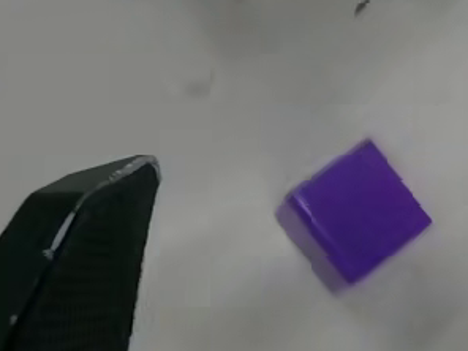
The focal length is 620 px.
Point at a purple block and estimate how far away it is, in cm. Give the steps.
Location: (356, 211)
Edges: (318, 171), (384, 262)
Apparent size = sqrt((384 - 318)^2 + (262 - 171)^2) = 112 px
Physical size: about 2.8 cm
Depth = focal length * physical size / apparent size = 620 * 2.8 / 112 = 15.5 cm
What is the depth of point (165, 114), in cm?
18.7
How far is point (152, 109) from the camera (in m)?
0.19
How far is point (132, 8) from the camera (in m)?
0.20
